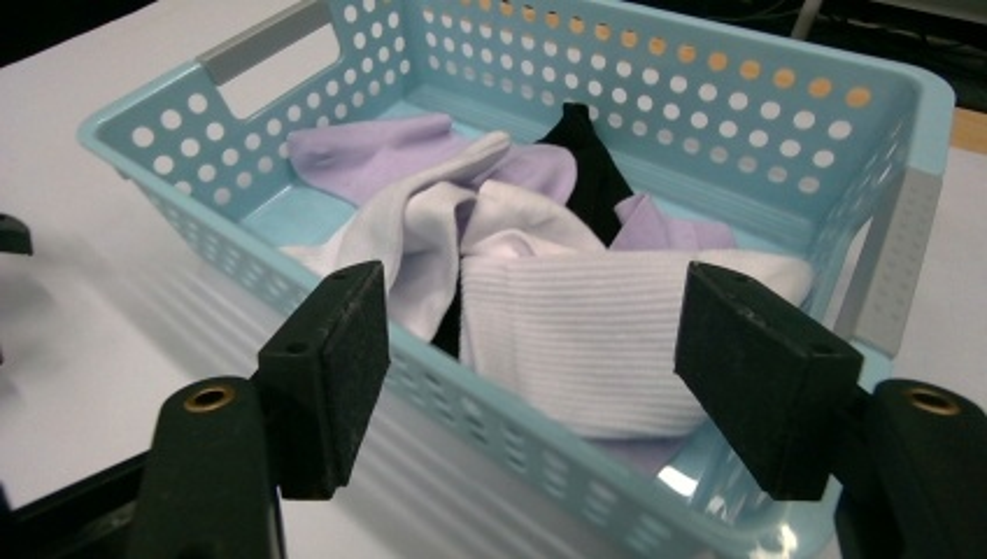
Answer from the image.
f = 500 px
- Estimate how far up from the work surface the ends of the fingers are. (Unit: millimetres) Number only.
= 108
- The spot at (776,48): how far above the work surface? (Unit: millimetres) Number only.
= 81
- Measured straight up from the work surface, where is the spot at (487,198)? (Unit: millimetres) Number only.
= 52
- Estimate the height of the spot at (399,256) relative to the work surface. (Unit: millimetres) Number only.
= 43
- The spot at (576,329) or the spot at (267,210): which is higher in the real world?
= spot at (576,329)
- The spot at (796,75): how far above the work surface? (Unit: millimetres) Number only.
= 72
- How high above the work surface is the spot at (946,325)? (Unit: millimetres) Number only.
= 0
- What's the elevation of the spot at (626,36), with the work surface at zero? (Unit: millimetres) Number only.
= 70
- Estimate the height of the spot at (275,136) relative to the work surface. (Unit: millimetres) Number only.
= 32
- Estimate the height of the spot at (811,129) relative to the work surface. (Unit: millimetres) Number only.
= 50
